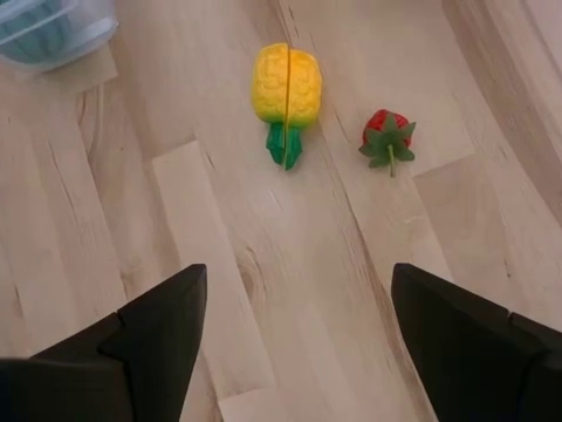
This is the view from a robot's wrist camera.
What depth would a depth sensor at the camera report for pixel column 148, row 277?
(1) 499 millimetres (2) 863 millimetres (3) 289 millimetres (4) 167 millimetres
(3) 289 millimetres
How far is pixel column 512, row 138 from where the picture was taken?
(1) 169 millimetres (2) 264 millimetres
(2) 264 millimetres
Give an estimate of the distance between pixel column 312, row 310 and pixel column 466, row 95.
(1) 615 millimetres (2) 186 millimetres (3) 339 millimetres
(2) 186 millimetres
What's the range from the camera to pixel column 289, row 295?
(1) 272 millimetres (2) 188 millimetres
(1) 272 millimetres
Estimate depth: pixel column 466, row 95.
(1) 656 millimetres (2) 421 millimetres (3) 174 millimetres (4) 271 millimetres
(4) 271 millimetres
